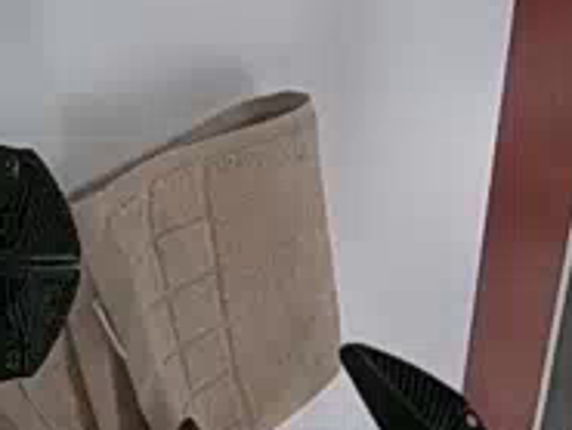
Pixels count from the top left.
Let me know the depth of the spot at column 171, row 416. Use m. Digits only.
0.318
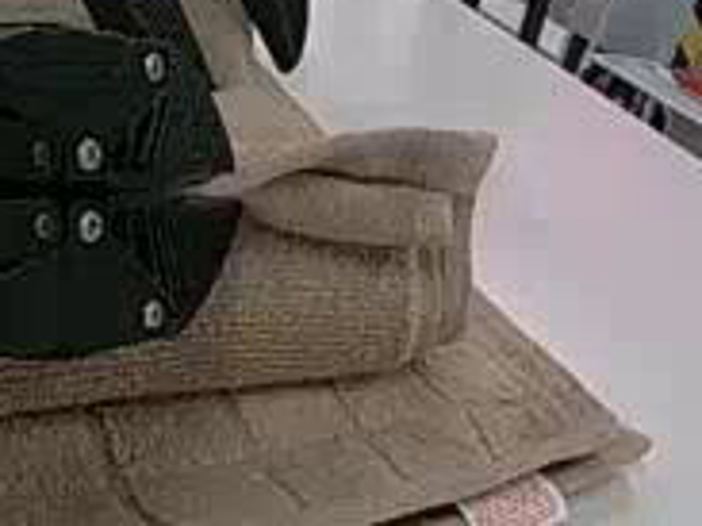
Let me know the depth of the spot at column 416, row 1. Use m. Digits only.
0.721
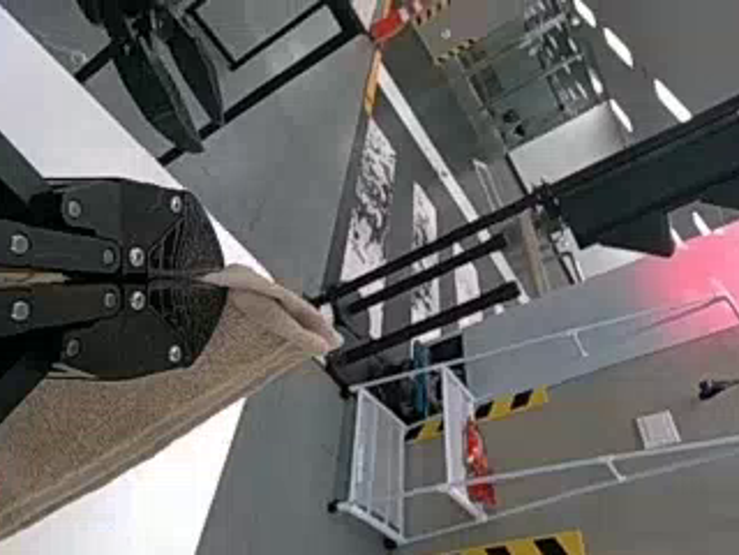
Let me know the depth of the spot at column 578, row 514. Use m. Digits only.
1.758
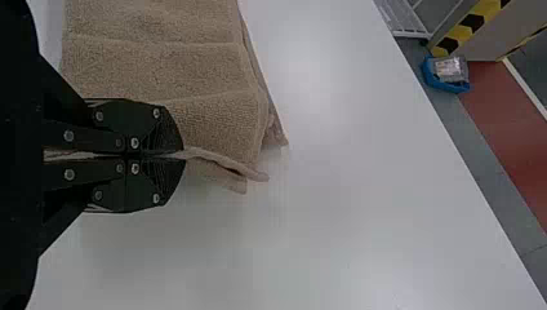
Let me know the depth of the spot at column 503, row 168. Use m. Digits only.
1.736
